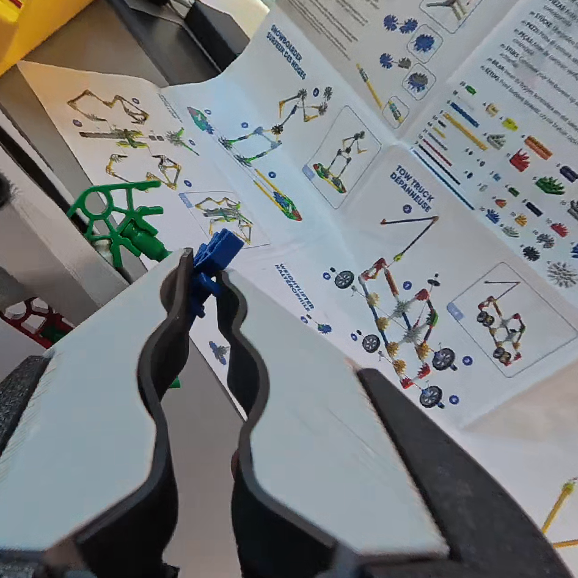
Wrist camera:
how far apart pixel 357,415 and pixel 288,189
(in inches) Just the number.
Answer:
14.7
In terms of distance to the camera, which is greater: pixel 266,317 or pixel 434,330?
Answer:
pixel 434,330
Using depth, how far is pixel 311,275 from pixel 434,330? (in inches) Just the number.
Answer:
4.0
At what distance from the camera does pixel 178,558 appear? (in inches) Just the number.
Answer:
7.5
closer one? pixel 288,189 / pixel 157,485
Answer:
pixel 157,485
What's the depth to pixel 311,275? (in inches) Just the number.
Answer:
16.1
